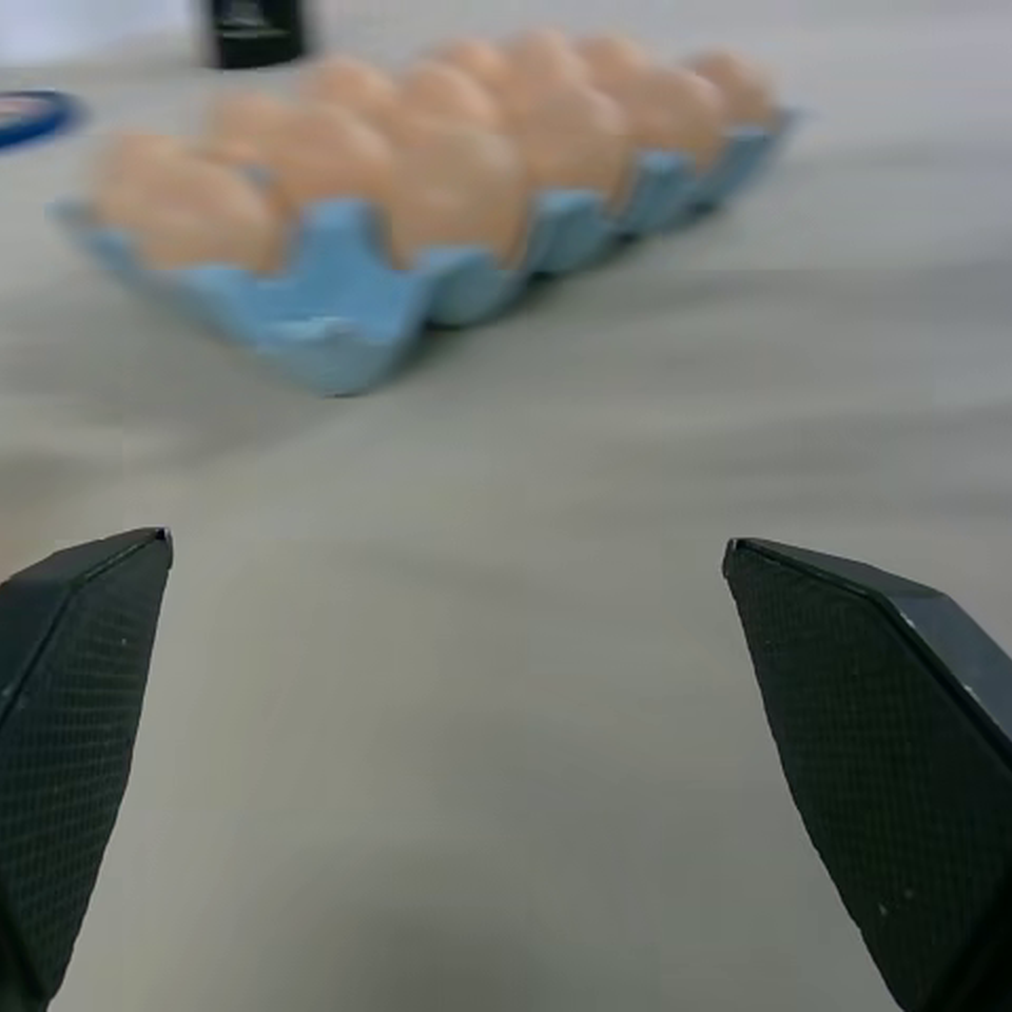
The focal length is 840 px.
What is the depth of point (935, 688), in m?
0.07
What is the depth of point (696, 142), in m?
0.27
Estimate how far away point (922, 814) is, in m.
0.07
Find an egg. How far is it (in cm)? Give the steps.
Location: (460, 180)
Opposite edges: (388, 195), (528, 195)
Size in pixels = 528 - 388 = 140 px
Physical size ≈ 4.1 cm
Depth = focal length × physical size / size in pixels = 840 × 4.1 / 140 = 24.6 cm
